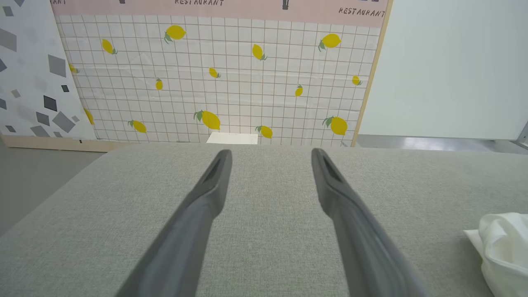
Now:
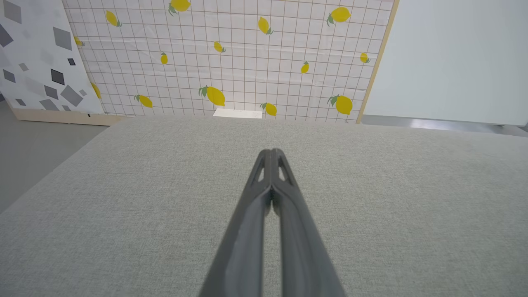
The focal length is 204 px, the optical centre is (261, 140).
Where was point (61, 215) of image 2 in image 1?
[42, 261]
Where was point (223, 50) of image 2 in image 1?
[218, 75]
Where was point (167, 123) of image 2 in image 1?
[160, 152]
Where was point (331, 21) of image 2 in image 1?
[322, 47]
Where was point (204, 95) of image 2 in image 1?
[199, 119]
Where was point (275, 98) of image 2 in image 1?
[271, 121]
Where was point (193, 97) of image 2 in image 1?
[188, 122]
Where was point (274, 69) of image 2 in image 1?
[268, 92]
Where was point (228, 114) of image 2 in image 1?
[223, 138]
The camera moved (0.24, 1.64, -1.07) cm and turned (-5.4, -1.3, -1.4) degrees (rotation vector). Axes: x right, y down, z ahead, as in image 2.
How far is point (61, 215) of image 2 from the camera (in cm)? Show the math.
Match in image 1: (42, 261)
Lens distortion: too large to triangulate
Depth ≈ 22.4 cm
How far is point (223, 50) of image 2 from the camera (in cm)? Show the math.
Match in image 1: (218, 75)
Lens distortion: small
With the camera's turn undone = (218, 75) rotated by (5.4, 1.3, 1.4) degrees = (223, 52)
Parallax in y = 52 - 50 = 2 px, too small to triangulate
Depth ≈ 80.1 cm
